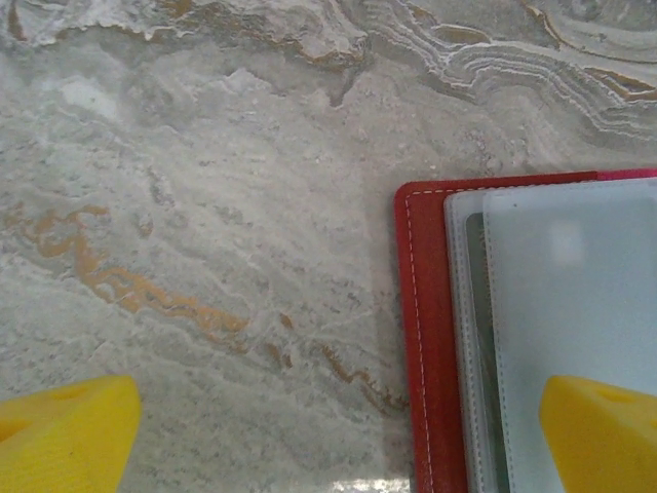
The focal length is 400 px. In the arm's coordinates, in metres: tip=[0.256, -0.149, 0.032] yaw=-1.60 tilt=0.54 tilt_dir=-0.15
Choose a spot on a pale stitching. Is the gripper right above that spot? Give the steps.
Pale stitching: at (418, 340)
Where the gripper would land: (334, 380)
Gap right in the image: about 0.023 m
Gap up in the image: about 0.012 m
Image right, in the arm's axes = (cos(yaw), sin(yaw)) = (cos(-1.60), sin(-1.60)) = (-0.029, -1.000)
Image up, in the arm's axes = (-sin(yaw), cos(yaw)) = (1.000, -0.029)
Move = gap right * image right + gap up * image up = 0.023 * (-0.029, -1.000) + 0.012 * (1.000, -0.029) = (0.011, -0.023) m
Goal = tip + move = (0.256, -0.149) + (0.011, -0.023) = (0.267, -0.172) m
Distance to move = sqrt(0.011^2 + (-0.023)^2) = 0.025 m
Lined up (within 0.02 m)? 0.025 >= 0.02, so no
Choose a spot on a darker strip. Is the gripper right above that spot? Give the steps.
Darker strip: at (479, 309)
Where the gripper would land: (334, 380)
Gap right in the image: about 0.038 m
Gap up in the image: about 0.020 m
Image right, in the arm's axes = (cos(yaw), sin(yaw)) = (cos(-1.60), sin(-1.60)) = (-0.029, -1.000)
Image up, in the arm's axes = (-sin(yaw), cos(yaw)) = (1.000, -0.029)
Move = gap right * image right + gap up * image up = 0.038 * (-0.029, -1.000) + 0.020 * (1.000, -0.029) = (0.019, -0.039) m
Goal = tip + move = (0.256, -0.149) + (0.019, -0.039) = (0.275, -0.188) m
Distance to move = sqrt(0.019^2 + (-0.039)^2) = 0.043 m
Lined up (within 0.02 m)? 0.043 >= 0.02, so no
